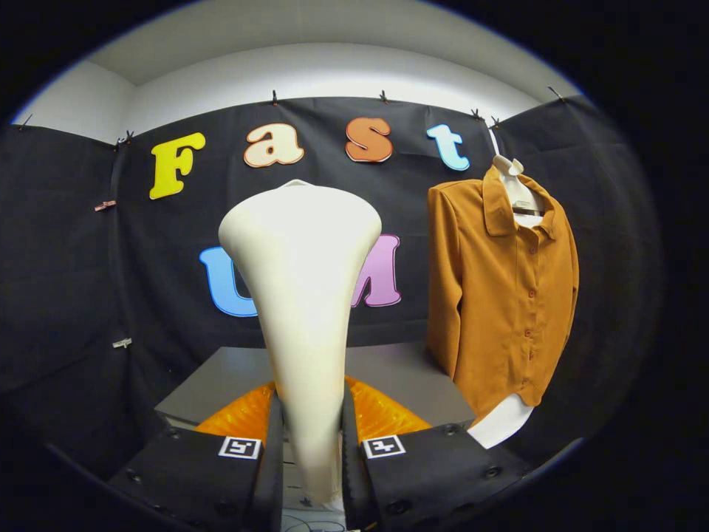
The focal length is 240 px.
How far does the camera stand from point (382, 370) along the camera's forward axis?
44.0 cm

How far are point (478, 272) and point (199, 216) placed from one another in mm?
923

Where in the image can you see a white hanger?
[515,188]

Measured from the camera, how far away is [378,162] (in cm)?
93.2

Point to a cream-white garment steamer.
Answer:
(303,295)

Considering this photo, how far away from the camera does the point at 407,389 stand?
14.59 inches

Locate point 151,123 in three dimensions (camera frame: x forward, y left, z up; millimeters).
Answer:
(684, 989, 898)

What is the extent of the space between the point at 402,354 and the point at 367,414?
0.443 meters

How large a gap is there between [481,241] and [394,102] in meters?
1.063

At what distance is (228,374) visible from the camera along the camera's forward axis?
396mm

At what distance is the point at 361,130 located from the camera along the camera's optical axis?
91.4 cm

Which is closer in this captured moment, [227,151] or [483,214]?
[483,214]

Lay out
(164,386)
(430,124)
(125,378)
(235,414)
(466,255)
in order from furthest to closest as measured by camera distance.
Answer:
(430,124), (164,386), (125,378), (466,255), (235,414)

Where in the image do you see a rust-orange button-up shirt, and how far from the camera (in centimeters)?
(501,295), 40.5 centimeters

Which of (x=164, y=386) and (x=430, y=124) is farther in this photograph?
(x=430, y=124)

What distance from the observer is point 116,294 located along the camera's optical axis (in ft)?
2.213

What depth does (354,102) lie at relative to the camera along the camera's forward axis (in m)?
0.904

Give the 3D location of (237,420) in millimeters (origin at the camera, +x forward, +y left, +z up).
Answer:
(76, 48, -79)

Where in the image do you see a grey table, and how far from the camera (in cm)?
(220,384), 35.0 cm

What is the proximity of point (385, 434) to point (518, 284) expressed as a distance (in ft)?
1.527

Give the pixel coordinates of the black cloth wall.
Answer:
(50, 281)

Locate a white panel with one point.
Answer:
[502,419]

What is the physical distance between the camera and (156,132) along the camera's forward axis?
0.680 metres
